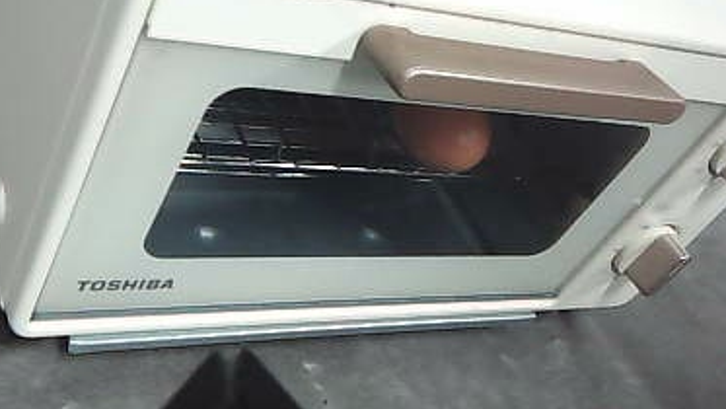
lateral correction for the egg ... right
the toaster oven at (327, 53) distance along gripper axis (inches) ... 7.0
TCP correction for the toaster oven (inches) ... right 1.2 / up 0.1
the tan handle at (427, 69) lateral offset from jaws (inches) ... right 2.3
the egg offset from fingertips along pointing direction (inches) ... 11.2
